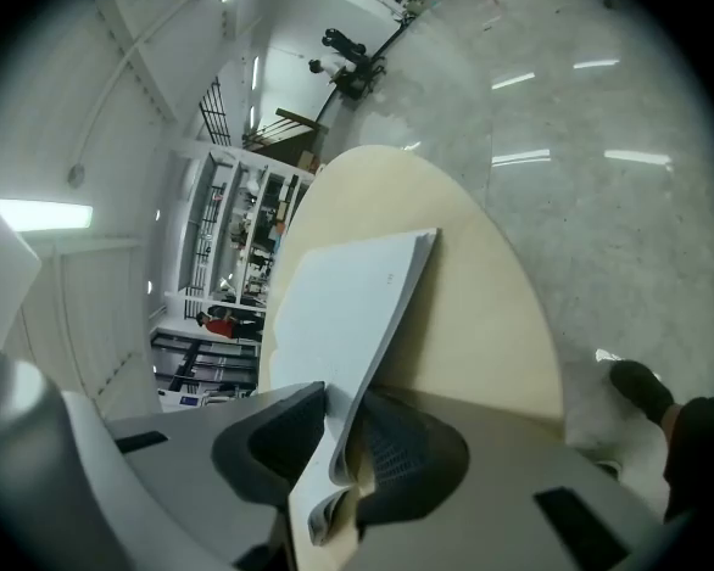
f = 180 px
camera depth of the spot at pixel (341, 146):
2.943 metres.
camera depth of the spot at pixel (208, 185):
2.057 metres.
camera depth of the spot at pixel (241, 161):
2.076 metres.
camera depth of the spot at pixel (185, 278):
2.035 metres.
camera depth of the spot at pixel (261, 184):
2.066 metres.
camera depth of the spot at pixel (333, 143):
2.998 metres.
